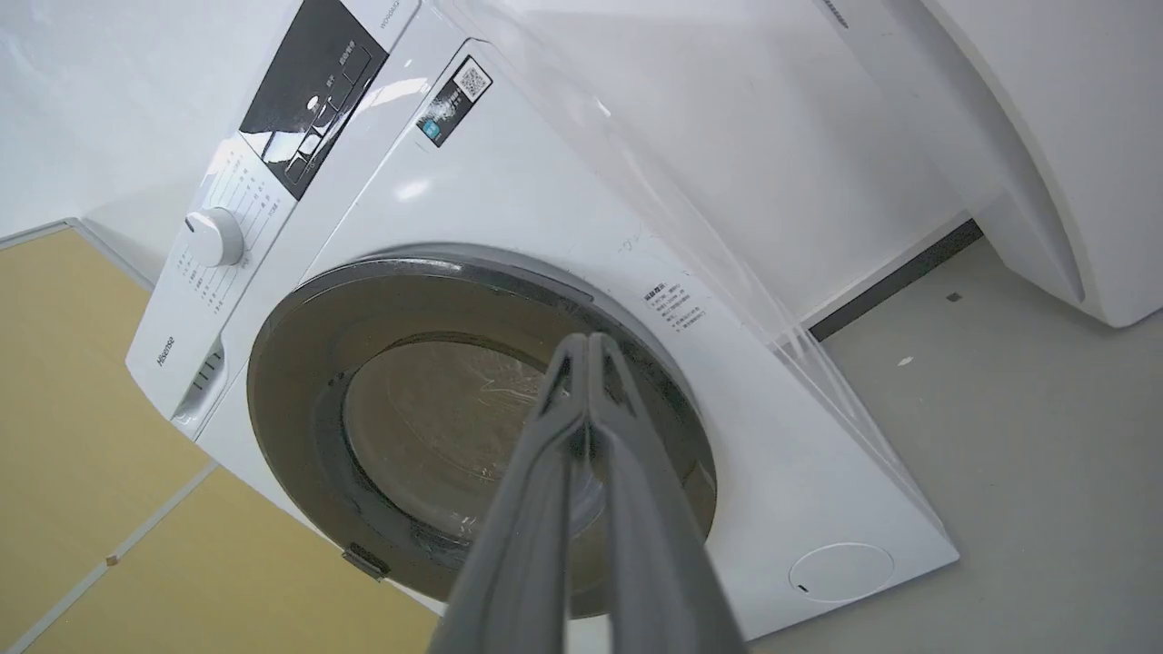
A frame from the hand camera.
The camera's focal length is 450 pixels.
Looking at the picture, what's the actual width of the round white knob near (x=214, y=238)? 5.5 centimetres
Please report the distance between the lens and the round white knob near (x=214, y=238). 42.9 centimetres
